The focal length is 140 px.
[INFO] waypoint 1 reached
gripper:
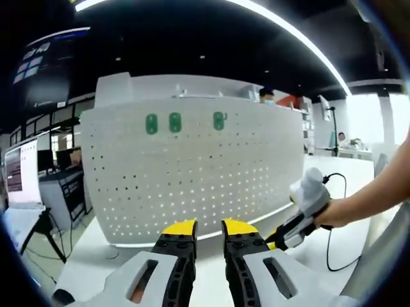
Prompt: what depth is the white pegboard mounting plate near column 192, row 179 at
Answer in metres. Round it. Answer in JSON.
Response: {"estimate_m": 0.31}

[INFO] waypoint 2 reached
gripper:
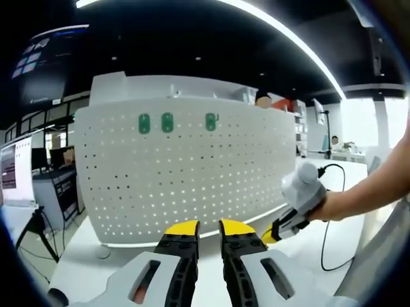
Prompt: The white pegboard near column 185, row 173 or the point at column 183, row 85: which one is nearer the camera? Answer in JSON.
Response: {"estimate": "white pegboard near column 185, row 173"}

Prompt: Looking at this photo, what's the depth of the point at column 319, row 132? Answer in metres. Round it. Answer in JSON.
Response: {"estimate_m": 3.58}

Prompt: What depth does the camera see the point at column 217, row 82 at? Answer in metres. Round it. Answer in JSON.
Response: {"estimate_m": 2.92}

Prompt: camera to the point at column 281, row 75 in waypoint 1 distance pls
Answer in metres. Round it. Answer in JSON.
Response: {"estimate_m": 2.68}

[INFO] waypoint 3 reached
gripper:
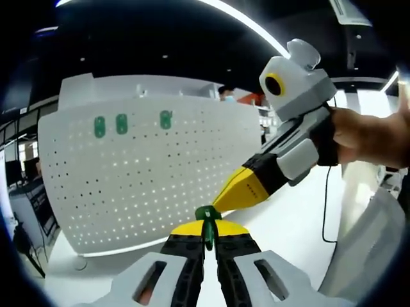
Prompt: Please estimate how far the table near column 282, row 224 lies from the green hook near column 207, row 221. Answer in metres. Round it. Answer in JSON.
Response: {"estimate_m": 0.34}

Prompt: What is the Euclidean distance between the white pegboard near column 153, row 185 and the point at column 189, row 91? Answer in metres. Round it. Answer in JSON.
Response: {"estimate_m": 3.12}

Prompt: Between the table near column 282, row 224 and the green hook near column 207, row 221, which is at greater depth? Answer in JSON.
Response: {"estimate": "table"}

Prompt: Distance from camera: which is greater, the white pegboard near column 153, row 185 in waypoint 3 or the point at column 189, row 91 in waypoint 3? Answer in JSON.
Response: {"estimate": "point at column 189, row 91 in waypoint 3"}

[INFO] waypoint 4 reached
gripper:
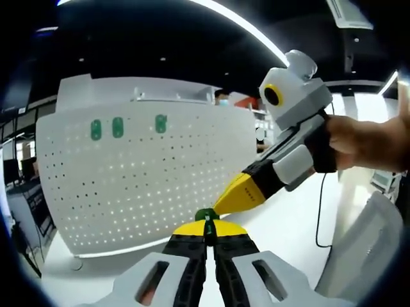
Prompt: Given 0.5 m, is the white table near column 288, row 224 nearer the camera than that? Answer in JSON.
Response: {"estimate": true}

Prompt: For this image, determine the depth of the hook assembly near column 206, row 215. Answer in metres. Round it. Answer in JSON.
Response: {"estimate_m": 0.12}

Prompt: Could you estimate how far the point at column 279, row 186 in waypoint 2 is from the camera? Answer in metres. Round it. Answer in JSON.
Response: {"estimate_m": 0.45}

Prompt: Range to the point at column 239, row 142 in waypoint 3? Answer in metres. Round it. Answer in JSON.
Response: {"estimate_m": 0.44}

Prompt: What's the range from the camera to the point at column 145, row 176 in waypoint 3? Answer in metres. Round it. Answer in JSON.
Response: {"estimate_m": 0.28}

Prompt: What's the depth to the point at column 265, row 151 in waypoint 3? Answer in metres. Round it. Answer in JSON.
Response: {"estimate_m": 0.12}

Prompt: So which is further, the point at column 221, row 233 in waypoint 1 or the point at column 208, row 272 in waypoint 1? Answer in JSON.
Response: {"estimate": "point at column 221, row 233 in waypoint 1"}

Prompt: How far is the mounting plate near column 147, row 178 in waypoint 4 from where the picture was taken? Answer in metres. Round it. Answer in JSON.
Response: {"estimate_m": 0.29}

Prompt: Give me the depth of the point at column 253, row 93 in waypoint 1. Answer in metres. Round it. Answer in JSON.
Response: {"estimate_m": 2.55}

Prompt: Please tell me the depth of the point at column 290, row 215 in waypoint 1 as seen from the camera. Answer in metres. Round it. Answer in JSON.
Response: {"estimate_m": 0.38}

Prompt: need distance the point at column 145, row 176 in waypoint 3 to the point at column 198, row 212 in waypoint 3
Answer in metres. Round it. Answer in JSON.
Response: {"estimate_m": 0.21}

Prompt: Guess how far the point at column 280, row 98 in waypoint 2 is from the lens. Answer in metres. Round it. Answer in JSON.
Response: {"estimate_m": 3.74}

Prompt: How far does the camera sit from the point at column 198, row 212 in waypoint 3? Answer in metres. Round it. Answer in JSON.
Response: {"estimate_m": 0.12}

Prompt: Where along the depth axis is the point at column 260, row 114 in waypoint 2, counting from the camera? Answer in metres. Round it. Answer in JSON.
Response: {"estimate_m": 0.38}

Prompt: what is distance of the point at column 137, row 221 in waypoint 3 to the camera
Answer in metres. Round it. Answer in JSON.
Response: {"estimate_m": 0.27}

